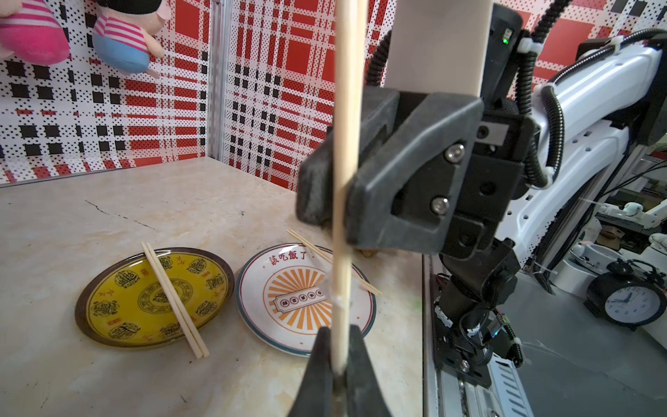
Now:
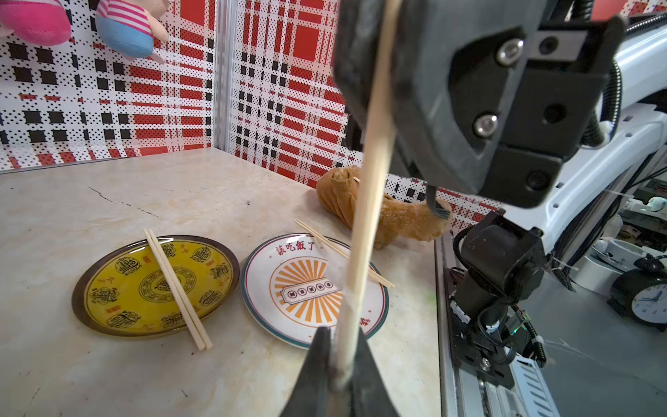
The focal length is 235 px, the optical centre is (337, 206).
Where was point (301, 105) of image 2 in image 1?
[293, 116]
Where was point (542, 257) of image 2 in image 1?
[516, 264]
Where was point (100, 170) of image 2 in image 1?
[96, 182]
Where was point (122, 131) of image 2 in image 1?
[117, 143]
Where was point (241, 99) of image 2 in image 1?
[234, 109]
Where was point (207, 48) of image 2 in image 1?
[201, 60]
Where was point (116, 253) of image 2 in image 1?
[116, 267]
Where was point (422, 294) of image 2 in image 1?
[409, 300]
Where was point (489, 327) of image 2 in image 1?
[470, 331]
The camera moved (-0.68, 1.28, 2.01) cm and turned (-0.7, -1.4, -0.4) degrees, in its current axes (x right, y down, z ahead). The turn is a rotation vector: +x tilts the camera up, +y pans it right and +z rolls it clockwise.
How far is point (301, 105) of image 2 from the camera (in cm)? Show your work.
Same point in image 1: (293, 116)
Lens distortion: small, but non-square pixels can throw off triangulation
Depth ≈ 68.5 cm
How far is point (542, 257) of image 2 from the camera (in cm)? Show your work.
Same point in image 1: (516, 264)
Lens distortion: small
Corrected for the turn = (516, 264) rotated by (0.7, 1.4, 0.4) degrees = (524, 263)
Disparity in x = 524 − 542 = -18 px
Pixels from centre = 524 − 337 = 187 px
Depth = (focal length × move right − pixels from centre × move ahead) ÷ disparity = (235 × (-0.68) − 187 × 2.01) ÷ (-18) = (-159.8 − 375.87) ÷ (-18) = -535.67 ÷ (-18) = 29.8 cm
